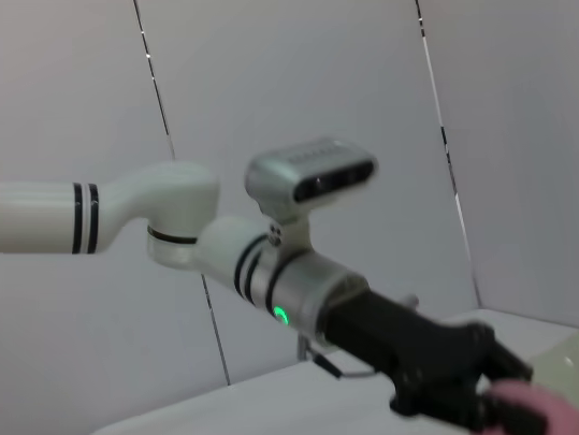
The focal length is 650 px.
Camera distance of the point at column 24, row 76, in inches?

33.5

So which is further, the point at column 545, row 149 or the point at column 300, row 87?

point at column 300, row 87

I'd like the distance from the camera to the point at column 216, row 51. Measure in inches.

35.9

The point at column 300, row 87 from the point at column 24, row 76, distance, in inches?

14.6

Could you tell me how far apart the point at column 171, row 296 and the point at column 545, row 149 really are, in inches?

20.5

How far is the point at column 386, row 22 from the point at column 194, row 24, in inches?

11.0

